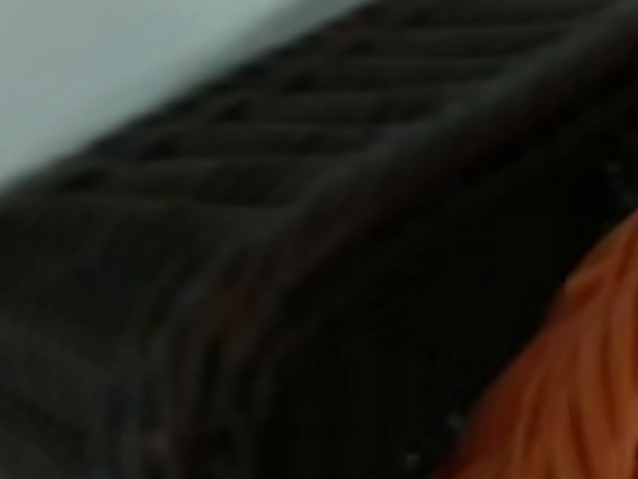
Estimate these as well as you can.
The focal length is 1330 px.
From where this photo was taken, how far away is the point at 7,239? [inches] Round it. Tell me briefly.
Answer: I'd estimate 9 inches.
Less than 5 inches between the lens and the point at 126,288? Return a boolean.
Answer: False
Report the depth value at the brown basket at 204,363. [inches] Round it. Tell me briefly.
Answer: About 7 inches from the camera.
